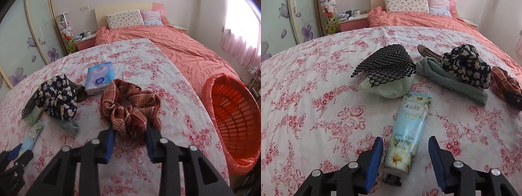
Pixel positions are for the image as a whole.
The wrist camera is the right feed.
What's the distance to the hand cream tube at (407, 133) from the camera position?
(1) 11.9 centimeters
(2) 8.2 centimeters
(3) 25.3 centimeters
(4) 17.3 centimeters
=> (1) 11.9 centimeters
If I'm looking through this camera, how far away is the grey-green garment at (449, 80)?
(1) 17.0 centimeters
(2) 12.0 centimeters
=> (1) 17.0 centimeters
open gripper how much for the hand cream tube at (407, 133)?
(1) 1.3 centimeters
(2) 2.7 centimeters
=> (2) 2.7 centimeters
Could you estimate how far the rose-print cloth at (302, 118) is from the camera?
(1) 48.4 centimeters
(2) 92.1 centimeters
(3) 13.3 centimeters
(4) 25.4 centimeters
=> (3) 13.3 centimeters
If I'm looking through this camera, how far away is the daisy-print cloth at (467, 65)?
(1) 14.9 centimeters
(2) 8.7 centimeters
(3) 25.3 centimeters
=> (1) 14.9 centimeters
